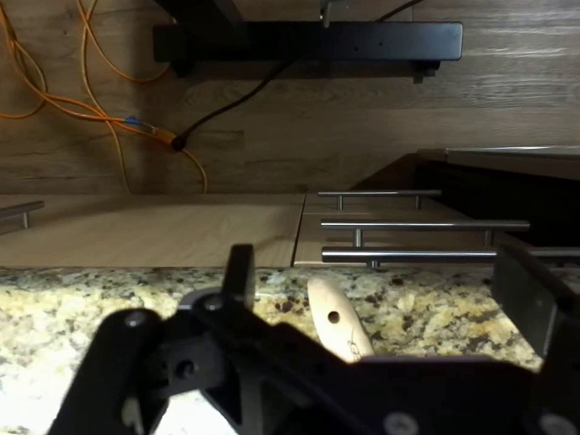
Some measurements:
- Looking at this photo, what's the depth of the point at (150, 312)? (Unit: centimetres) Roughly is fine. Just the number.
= 11
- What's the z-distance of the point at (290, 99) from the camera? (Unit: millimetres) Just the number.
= 1148
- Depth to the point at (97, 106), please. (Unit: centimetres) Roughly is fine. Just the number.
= 117
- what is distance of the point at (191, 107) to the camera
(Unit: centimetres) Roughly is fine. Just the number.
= 116
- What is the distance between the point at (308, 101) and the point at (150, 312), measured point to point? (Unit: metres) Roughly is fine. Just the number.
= 1.09
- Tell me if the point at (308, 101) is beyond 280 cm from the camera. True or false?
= false
